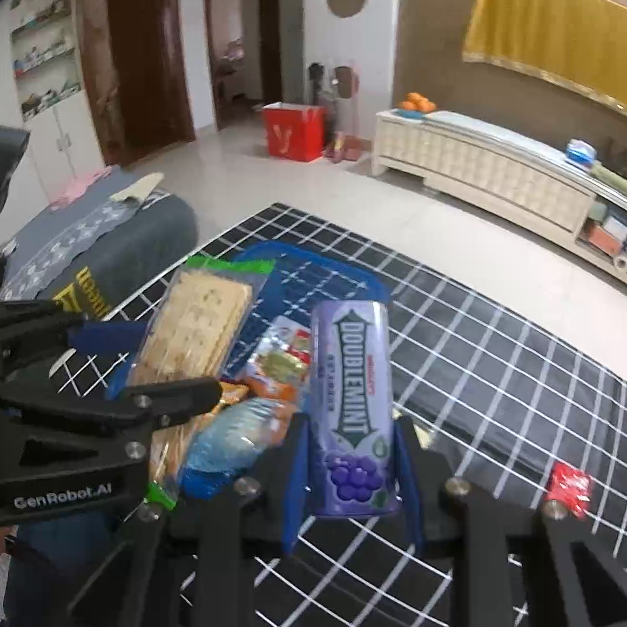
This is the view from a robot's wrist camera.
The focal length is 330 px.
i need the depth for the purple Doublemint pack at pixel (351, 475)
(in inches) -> Looks like 3.9 in.
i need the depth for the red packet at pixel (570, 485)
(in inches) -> Looks like 11.9 in.
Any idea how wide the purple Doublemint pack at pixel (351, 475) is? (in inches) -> That'd be about 1.1 in.
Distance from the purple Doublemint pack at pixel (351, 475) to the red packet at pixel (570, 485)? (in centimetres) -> Looks like 35.7 cm.
